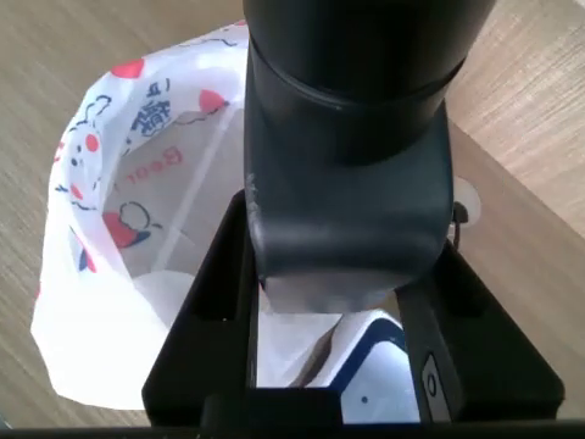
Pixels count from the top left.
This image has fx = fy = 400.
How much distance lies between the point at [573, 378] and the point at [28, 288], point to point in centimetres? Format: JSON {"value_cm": 43.7}
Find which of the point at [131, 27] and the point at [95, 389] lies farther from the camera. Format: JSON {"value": "point at [131, 27]"}
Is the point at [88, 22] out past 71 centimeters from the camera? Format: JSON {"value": false}
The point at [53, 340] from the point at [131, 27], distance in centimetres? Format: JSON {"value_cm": 27.3}
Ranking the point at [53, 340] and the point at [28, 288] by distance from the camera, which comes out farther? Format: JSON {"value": "point at [28, 288]"}
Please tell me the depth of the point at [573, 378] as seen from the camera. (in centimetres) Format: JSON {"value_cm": 33.6}
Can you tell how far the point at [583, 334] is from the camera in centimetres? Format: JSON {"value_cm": 35.0}
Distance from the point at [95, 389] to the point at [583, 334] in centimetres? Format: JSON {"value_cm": 38.8}
